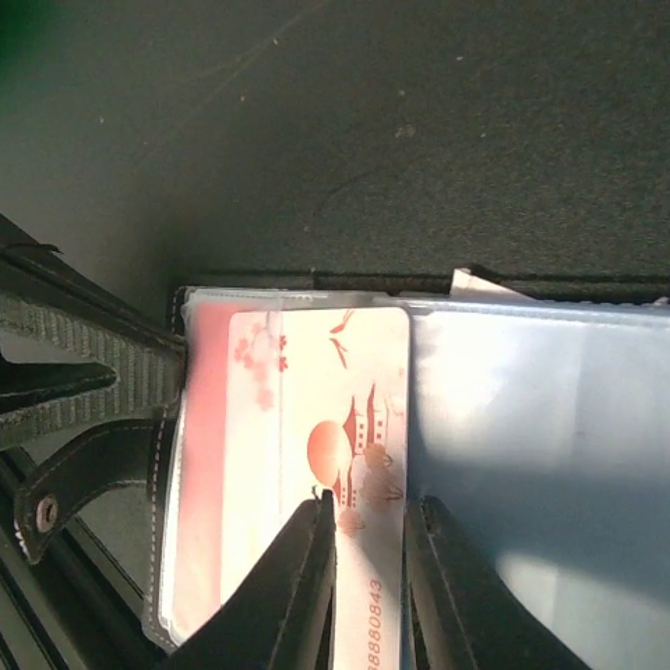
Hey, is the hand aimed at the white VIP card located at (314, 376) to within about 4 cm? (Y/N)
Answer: Y
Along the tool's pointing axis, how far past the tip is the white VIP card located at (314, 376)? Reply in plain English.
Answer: I'd say 2.5 cm.
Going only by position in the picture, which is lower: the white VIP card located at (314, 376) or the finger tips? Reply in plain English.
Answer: The finger tips are lower in the picture.
